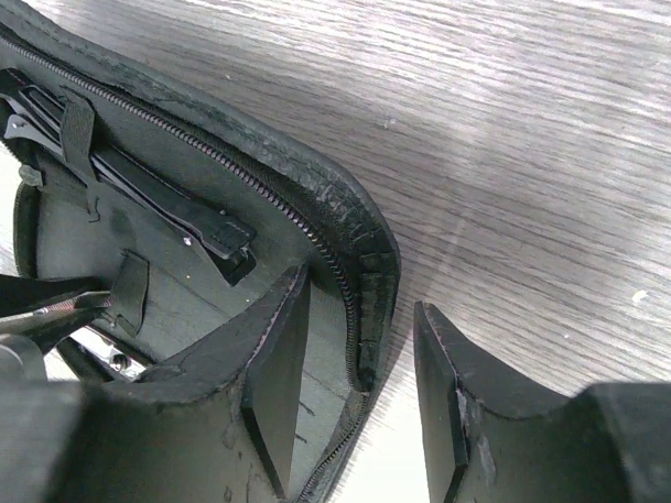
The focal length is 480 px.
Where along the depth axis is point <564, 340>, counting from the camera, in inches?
It's roughly 5.6 in from the lens.
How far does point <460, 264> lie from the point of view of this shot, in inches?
It's 6.2 in away.
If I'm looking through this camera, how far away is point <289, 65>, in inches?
6.9 in from the camera.
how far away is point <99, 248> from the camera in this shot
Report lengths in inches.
Point <99, 248> sits about 9.6 in away.
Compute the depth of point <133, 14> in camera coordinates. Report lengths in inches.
About 8.3 in.
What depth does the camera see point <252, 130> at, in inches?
Somewhere near 5.5 in.
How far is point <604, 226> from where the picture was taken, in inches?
Point <604, 226> sits about 5.2 in away.
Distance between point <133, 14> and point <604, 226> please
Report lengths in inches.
It comes to 8.1 in.
